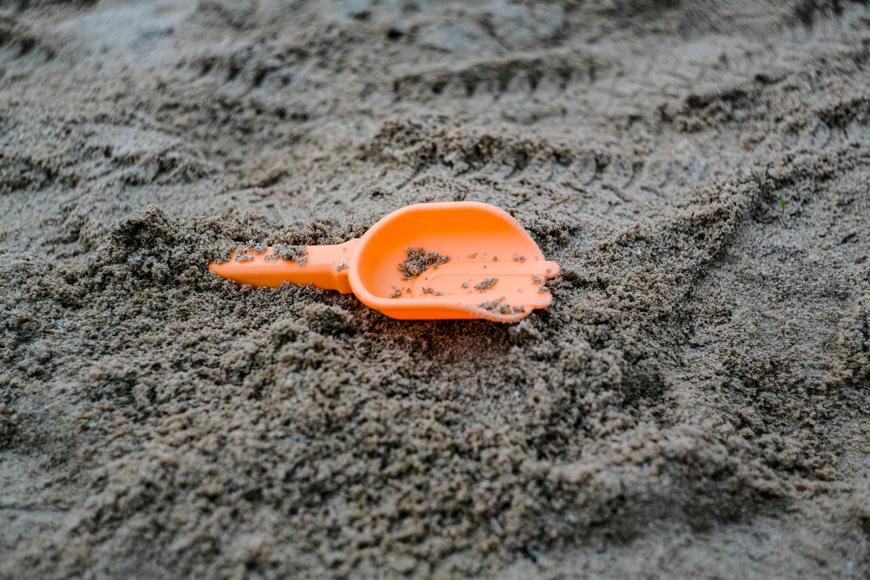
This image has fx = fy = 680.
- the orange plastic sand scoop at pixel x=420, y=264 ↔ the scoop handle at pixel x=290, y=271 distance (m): 0.071
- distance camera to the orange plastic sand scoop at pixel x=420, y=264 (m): 0.380
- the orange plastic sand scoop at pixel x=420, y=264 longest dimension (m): 0.191
